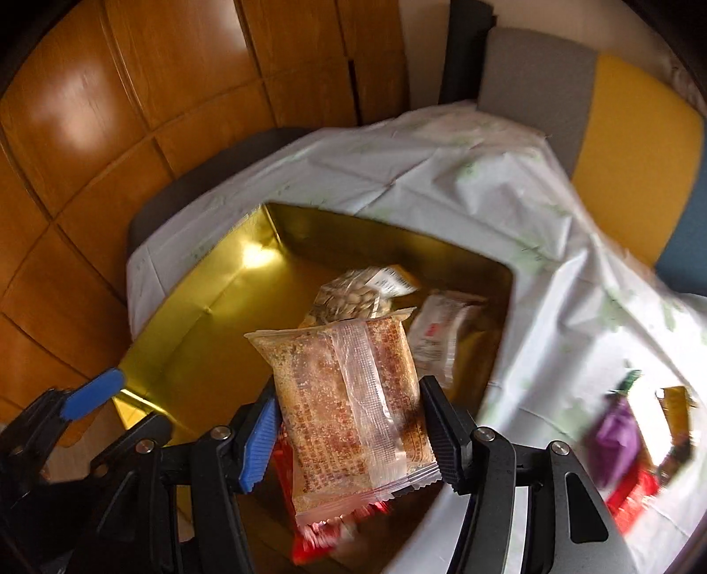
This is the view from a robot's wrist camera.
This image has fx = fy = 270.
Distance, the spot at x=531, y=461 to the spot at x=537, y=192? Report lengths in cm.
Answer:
~42.0 cm.
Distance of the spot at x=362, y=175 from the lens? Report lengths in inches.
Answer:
~15.2 in.
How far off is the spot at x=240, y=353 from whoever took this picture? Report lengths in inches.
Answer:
~9.6 in.
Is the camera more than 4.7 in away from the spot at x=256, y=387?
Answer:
Yes.
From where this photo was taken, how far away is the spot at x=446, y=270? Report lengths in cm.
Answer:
~23.2 cm.
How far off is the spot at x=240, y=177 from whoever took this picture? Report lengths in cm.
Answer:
~47.6 cm.
